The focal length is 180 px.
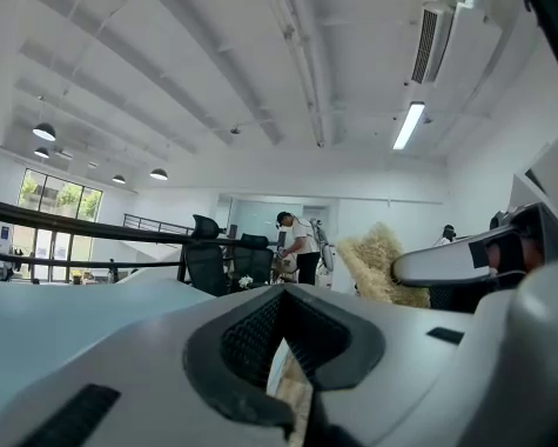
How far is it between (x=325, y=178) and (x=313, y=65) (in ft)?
8.738

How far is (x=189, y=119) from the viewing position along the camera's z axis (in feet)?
11.919

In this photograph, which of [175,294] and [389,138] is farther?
[389,138]

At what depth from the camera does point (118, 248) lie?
5.398 meters

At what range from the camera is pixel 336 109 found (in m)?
2.907

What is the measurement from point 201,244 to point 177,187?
5.355 m

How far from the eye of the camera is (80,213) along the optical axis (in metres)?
4.307

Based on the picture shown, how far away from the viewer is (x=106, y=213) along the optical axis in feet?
16.222

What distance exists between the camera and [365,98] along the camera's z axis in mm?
2566

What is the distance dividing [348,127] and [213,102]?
3087 millimetres

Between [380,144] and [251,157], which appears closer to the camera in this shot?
[380,144]

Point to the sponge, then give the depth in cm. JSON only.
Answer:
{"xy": [376, 261], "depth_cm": 16.1}

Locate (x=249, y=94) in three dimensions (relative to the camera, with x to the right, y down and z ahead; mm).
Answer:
(-486, -2515, 2854)

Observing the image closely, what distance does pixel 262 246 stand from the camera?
2.231 m

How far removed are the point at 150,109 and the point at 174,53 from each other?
1.996m

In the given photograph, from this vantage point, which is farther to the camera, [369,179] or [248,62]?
[369,179]

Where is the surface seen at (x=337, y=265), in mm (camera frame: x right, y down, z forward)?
(1359, 969, 4114)

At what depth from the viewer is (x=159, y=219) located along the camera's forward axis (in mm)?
5519
